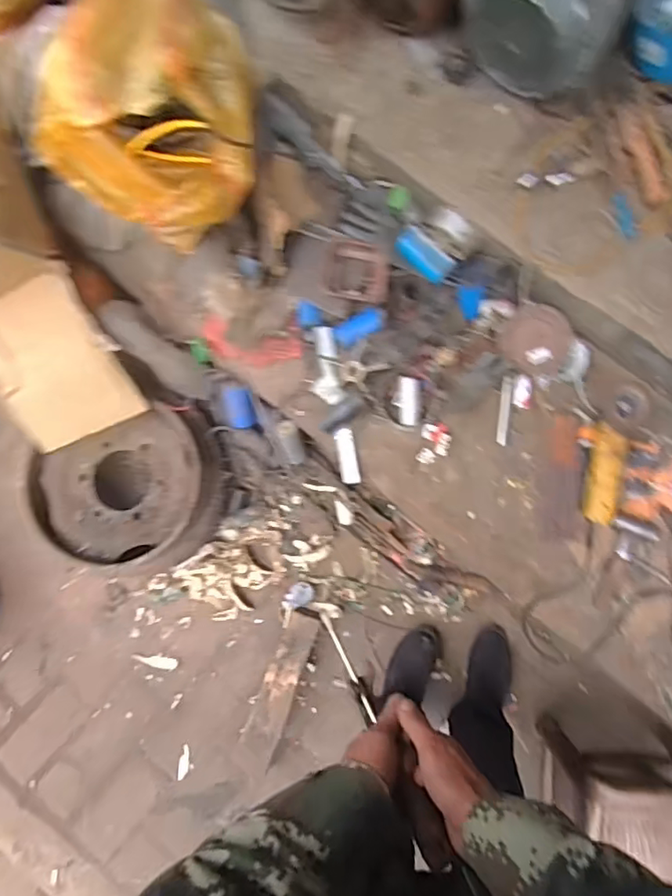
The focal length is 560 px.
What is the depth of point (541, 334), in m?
1.134
